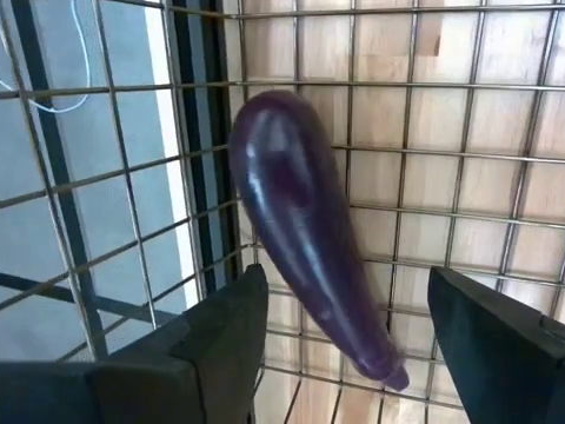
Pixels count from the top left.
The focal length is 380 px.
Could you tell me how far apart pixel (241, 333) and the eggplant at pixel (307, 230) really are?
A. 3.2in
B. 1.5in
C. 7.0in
A
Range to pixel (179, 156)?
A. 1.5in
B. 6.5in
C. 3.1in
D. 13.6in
B
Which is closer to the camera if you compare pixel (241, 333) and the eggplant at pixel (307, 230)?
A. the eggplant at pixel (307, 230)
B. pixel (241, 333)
B
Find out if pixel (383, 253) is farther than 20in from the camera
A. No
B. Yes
A
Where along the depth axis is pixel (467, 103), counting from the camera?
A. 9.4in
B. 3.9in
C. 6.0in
C
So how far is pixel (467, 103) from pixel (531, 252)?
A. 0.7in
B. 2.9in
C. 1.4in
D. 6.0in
B
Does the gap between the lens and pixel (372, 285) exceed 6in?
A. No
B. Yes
B
